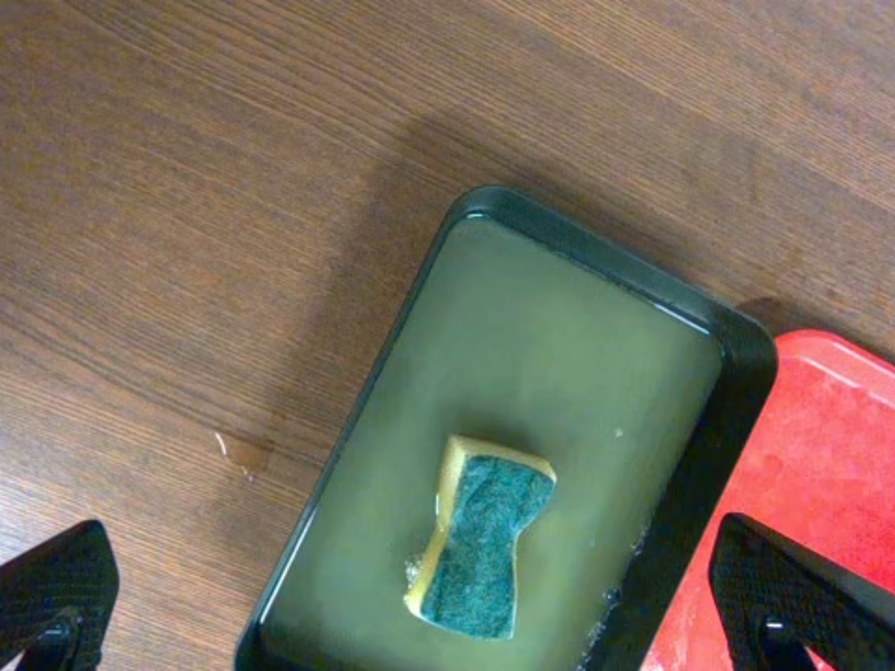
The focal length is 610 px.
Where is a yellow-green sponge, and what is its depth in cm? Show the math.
Position in the image: (496, 481)
Opposite edges: (454, 631), (505, 448)
Size in the image = √((505 − 454)² + (631 − 448)²) = 190 px
True size ≈ 9.4 cm
Depth = focal length × true size / size in the image = 610 × 9.4 / 190 = 30.2 cm
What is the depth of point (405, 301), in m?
0.299
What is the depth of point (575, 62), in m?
0.332
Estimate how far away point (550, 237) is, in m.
0.315
